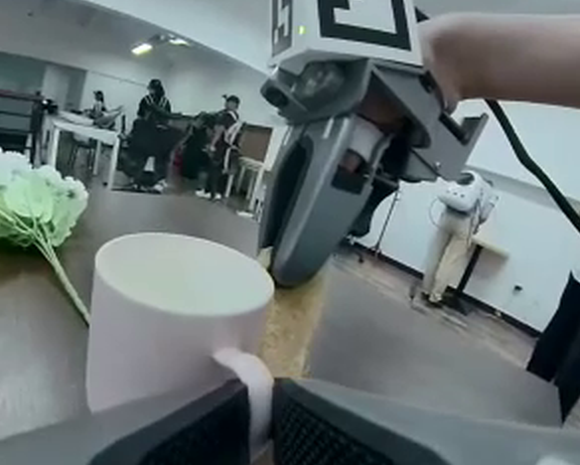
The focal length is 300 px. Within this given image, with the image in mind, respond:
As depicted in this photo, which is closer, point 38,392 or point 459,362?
point 38,392

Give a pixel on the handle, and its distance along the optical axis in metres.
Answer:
[251,372], 0.104 metres

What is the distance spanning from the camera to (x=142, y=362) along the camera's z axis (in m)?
0.102

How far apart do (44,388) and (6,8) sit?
16.619 feet

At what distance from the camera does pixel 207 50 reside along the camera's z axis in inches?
135.29

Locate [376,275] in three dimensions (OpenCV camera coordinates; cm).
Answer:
(93.3, 45.8, 320.1)

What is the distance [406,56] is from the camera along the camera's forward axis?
134mm

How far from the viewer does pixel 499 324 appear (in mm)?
2802

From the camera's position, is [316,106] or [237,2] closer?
[316,106]

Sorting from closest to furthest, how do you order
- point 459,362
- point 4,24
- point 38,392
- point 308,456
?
1. point 308,456
2. point 38,392
3. point 459,362
4. point 4,24

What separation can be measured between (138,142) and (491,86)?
9.809ft

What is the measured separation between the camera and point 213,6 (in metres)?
3.157

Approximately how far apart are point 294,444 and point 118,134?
3435mm

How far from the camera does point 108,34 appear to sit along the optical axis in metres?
3.453

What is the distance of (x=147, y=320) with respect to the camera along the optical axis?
10.1cm

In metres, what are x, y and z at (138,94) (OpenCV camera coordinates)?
(-2.338, -2.189, 4.092)

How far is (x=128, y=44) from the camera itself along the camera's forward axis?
371.2 centimetres

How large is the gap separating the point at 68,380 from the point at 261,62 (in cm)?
455.7
